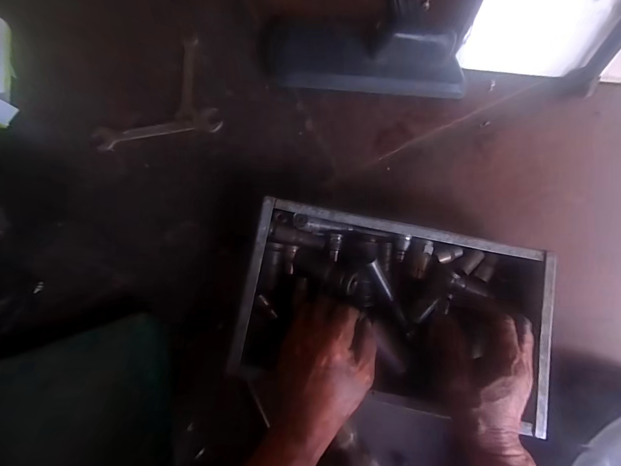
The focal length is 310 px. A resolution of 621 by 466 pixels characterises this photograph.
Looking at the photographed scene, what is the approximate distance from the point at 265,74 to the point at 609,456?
0.61 m

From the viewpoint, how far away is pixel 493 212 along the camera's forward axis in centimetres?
44.5

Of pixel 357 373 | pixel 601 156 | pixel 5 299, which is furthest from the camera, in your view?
pixel 601 156

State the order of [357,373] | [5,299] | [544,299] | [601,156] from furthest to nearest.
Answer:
[601,156]
[5,299]
[544,299]
[357,373]

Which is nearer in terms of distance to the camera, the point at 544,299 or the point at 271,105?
the point at 544,299

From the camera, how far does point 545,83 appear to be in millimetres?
455

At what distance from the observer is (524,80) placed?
18.00 inches

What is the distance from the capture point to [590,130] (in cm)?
45.6

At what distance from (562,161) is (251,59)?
1.549ft

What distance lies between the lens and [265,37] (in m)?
0.45

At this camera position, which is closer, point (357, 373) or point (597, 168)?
point (357, 373)

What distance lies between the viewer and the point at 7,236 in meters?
0.39

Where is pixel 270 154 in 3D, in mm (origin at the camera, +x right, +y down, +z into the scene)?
(-56, -111, 437)

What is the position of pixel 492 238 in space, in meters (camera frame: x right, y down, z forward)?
(0.260, 0.007, 0.441)

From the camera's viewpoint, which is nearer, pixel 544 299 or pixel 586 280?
pixel 544 299

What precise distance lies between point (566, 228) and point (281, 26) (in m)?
0.51

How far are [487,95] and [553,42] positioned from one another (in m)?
0.10

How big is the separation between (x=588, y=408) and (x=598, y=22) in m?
0.51

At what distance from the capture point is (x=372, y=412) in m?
0.39

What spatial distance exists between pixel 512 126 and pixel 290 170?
0.33m

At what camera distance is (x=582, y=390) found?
0.43 meters

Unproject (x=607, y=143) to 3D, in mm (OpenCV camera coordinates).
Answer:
(435, -131, 454)

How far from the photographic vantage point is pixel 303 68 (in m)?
0.43
